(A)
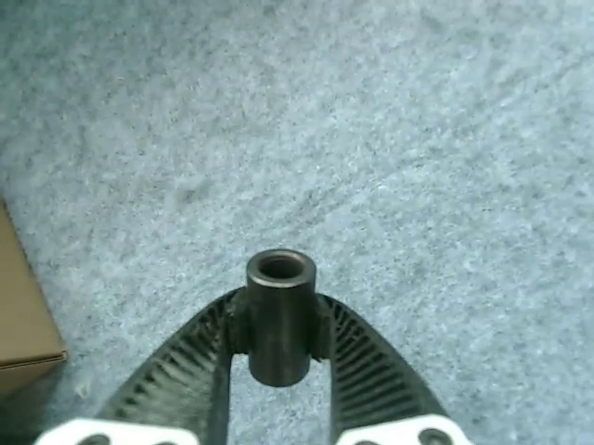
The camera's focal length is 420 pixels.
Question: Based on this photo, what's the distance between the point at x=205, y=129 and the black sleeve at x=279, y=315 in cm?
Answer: around 11.5 cm

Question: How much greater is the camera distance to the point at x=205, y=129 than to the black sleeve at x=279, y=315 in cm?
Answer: around 8.4 cm

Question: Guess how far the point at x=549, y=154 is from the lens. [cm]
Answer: around 15.8 cm

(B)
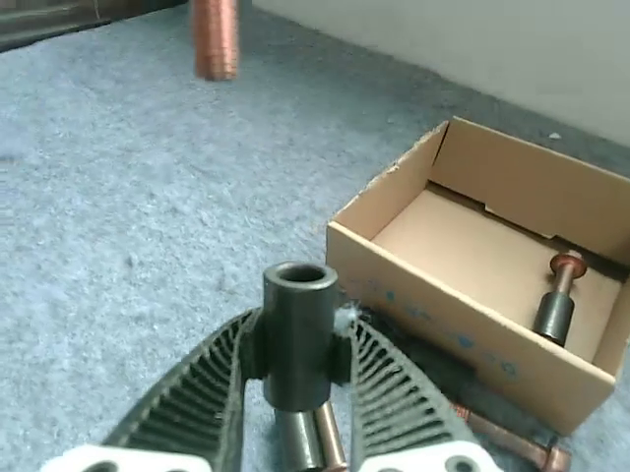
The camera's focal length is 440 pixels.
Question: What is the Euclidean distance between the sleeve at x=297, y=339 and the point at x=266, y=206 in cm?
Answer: around 23.4 cm

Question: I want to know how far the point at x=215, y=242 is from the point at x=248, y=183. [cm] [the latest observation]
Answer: around 6.8 cm

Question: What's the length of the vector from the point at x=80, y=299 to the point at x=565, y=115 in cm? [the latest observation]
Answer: around 43.9 cm

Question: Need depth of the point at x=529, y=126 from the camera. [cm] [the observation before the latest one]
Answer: around 16.2 cm

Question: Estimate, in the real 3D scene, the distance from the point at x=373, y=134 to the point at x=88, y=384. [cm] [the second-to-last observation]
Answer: around 16.1 cm

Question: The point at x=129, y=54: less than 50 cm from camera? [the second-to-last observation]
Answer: yes

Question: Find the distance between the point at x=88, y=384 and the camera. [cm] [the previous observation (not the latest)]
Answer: around 18.0 cm

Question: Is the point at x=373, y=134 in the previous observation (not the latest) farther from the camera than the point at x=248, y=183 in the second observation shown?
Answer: no

